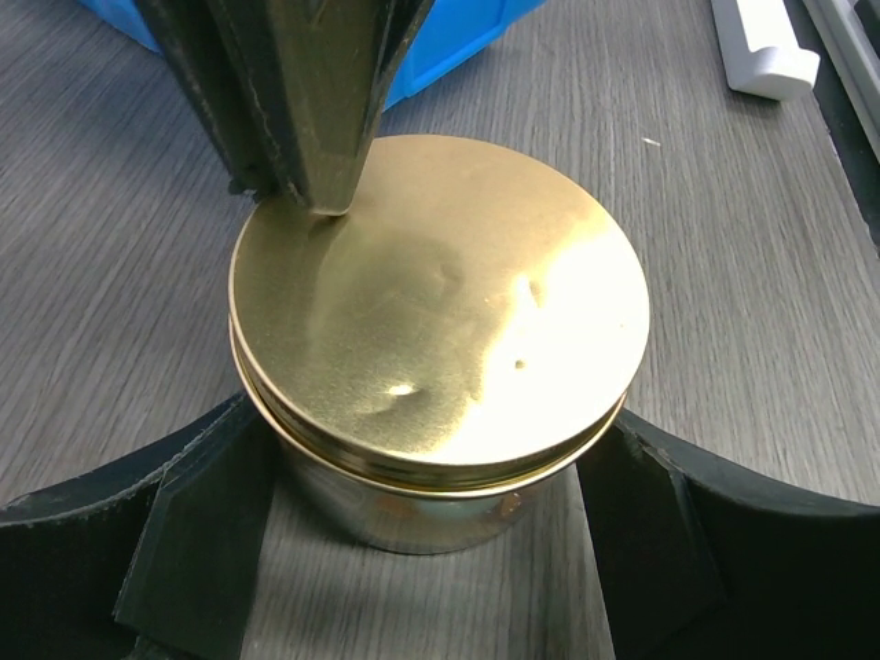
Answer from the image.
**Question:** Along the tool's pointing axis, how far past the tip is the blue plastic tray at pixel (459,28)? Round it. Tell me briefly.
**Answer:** 14 cm along the approach axis.

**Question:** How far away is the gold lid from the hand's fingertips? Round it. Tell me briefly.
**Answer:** That's about 6 cm.

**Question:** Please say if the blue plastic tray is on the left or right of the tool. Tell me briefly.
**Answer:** Right, no doubt.

